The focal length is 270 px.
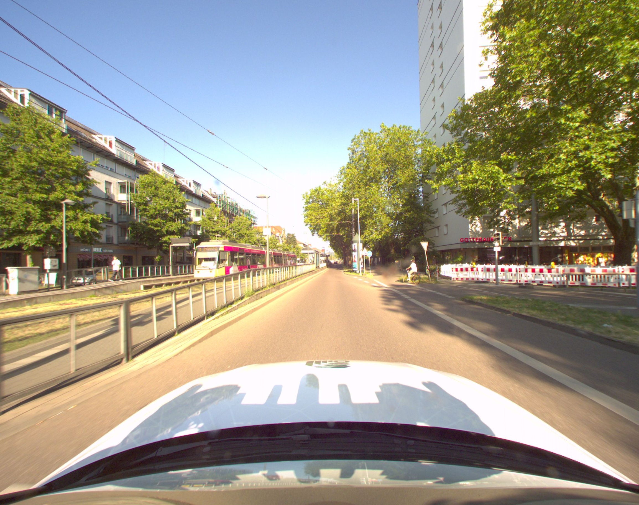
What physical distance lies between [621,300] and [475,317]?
7175mm

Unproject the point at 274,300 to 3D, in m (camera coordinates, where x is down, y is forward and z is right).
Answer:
(1.96, 10.99, -1.84)

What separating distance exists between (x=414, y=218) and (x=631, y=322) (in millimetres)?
31207

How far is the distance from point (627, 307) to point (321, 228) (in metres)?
53.3

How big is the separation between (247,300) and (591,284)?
677 inches

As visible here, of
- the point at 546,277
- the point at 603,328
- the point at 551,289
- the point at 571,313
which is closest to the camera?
the point at 603,328

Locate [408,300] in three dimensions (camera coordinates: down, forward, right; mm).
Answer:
(1969, 11042, 3712)

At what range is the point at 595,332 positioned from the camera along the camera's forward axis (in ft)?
16.7

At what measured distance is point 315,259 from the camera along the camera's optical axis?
37.5m

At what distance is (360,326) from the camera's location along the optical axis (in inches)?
258

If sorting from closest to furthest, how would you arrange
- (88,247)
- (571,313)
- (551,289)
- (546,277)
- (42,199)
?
(571,313) → (551,289) → (546,277) → (42,199) → (88,247)

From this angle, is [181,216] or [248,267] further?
[181,216]

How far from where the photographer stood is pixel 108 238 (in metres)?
34.5

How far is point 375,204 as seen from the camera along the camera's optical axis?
34.9 metres

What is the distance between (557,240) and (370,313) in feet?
106

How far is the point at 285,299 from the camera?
12.1 metres

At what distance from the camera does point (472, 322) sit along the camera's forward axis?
6.74m

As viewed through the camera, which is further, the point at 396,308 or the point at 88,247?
the point at 88,247

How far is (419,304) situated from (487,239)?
75.7ft

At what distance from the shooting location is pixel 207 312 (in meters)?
6.85

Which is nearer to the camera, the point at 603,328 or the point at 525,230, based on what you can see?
the point at 603,328

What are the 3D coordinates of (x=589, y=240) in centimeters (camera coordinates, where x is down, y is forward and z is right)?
(-122, 2706, 2769)

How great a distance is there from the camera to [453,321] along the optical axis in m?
6.86
